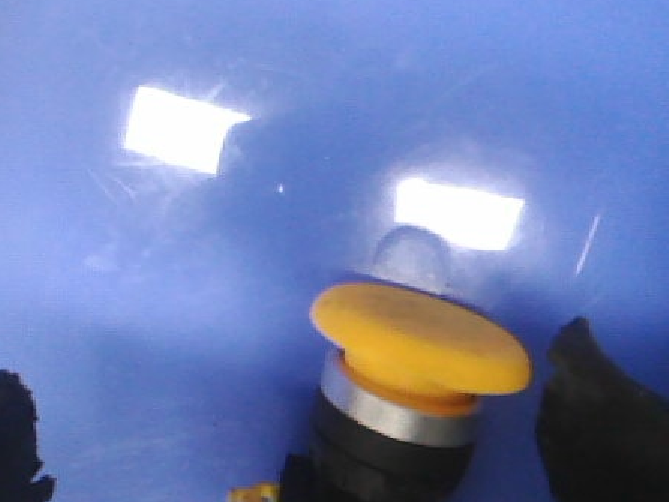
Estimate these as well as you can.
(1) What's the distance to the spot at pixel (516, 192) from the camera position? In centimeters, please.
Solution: Roughly 14.7 cm
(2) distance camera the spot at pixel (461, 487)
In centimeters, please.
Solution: Roughly 15.3 cm
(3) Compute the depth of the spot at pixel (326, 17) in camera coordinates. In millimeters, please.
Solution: Roughly 144 mm
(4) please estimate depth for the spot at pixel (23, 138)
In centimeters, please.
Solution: Roughly 14.7 cm
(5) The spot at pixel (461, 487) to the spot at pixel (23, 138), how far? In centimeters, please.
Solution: Roughly 11.4 cm
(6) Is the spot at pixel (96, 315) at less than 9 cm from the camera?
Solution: No
